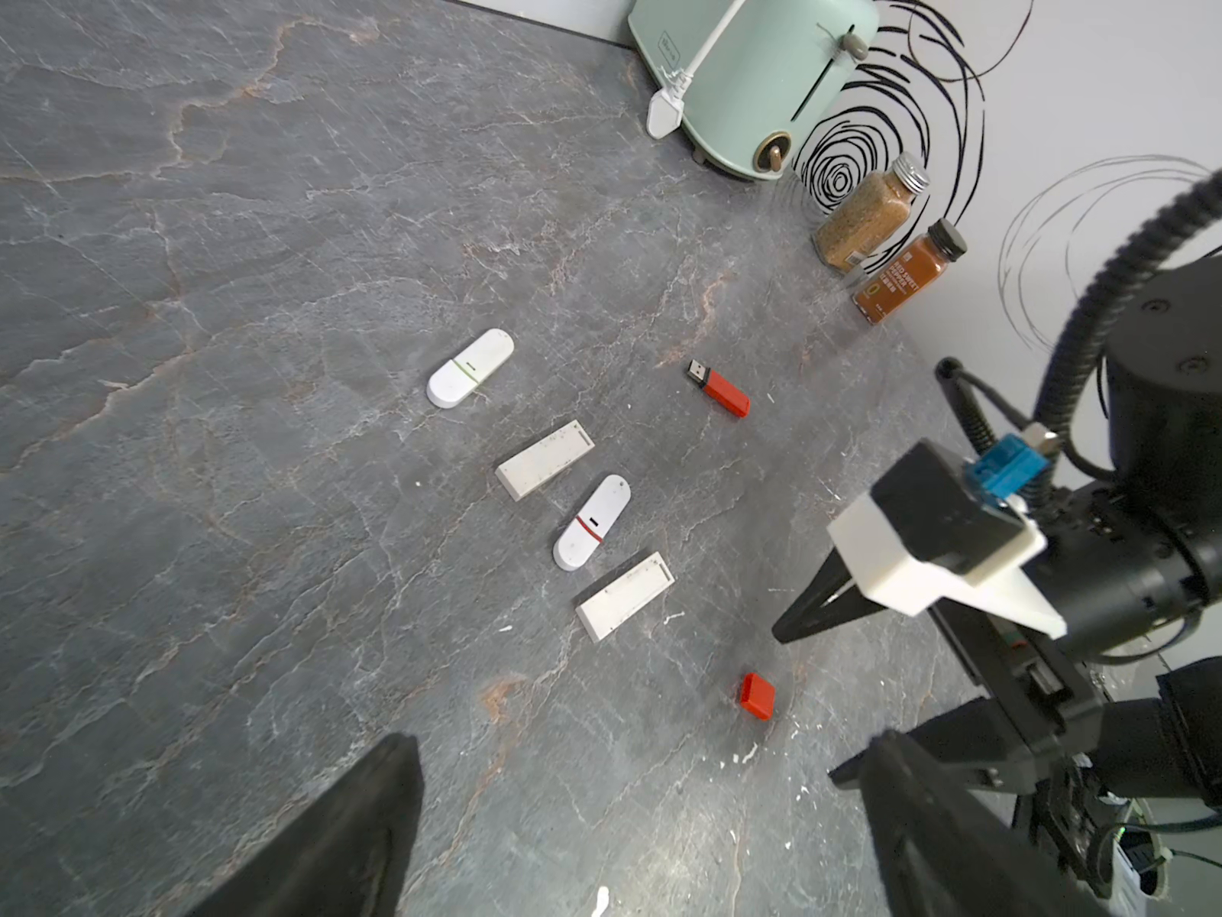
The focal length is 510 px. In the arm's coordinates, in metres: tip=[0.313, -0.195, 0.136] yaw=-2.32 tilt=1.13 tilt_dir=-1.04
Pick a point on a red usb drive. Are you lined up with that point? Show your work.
Red usb drive: at (703, 377)
Going straight down, the gripper lands at: (453, 785)
Gap right in the picture ≈ 0.128 m
Gap up in the picture ≈ 0.240 m
Picture right, in the arm's axes = (cos(yaw), sin(yaw)) = (cos(-2.32), sin(-2.32)) = (-0.681, -0.732)
Picture up, in the arm's axes = (-sin(yaw), cos(yaw)) = (0.732, -0.681)
Move = gap right * picture right + gap up * picture up = 0.128 * (-0.681, -0.732) + 0.240 * (0.732, -0.681) = (0.089, -0.257) m
New position = tip + move = (0.313, -0.195) + (0.089, -0.257) = (0.402, -0.452) m
Length of the move = sqrt(0.089^2 + (-0.257)^2) = 0.272 m
Lined up (within 0.02 m)? 0.272 >= 0.02, so no
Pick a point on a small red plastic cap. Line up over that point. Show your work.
Small red plastic cap: at (759, 692)
Going straight down, the gripper lands at: (453, 785)
Gap right in the picture ≈ 0.150 m
Gap up in the picture ≈ 0.044 m
Picture right, in the arm's axes = (cos(yaw), sin(yaw)) = (cos(-2.32), sin(-2.32)) = (-0.681, -0.732)
Picture up, in the arm's axes = (-sin(yaw), cos(yaw)) = (0.732, -0.681)
Move = gap right * picture right + gap up * picture up = 0.150 * (-0.681, -0.732) + 0.044 * (0.732, -0.681) = (-0.070, -0.140) m
New position = tip + move = (0.313, -0.195) + (-0.070, -0.140) = (0.243, -0.335) m
Length of the move = sqrt((-0.070)^2 + (-0.140)^2) = 0.157 m
Lined up before moving (within 0.02 m)? 0.157 >= 0.02, so no
